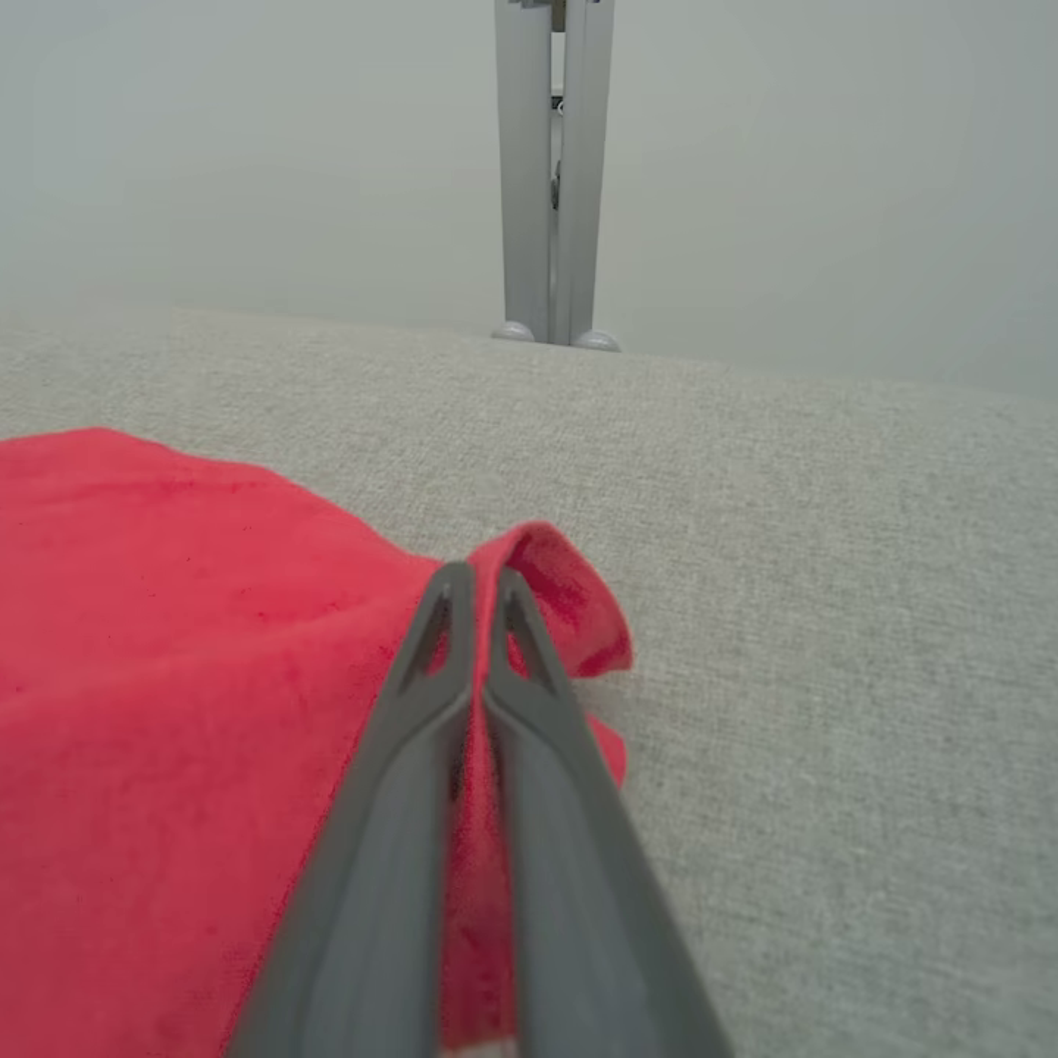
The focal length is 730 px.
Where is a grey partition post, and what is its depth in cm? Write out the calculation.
Location: (553, 193)
Endpoints: (501, 174), (601, 174)
Apparent span = 601 - 501 = 100 px
True span ≈ 7.3 cm
Depth = focal length · true span / apparent span = 730 · 7.3 / 100 = 53.3 cm
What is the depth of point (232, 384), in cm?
28.9
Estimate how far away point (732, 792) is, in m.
0.14
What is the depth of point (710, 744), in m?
0.15
